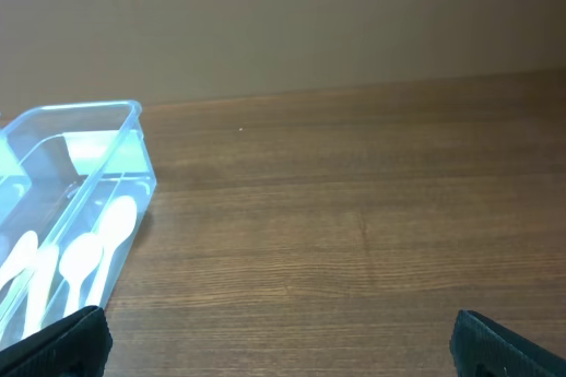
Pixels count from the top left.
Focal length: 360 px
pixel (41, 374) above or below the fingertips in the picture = below
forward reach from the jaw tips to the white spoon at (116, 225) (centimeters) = 23.6
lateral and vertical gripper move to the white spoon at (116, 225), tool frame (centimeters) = left: 16.5, then down: 10.3
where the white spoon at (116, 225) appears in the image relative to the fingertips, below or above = above
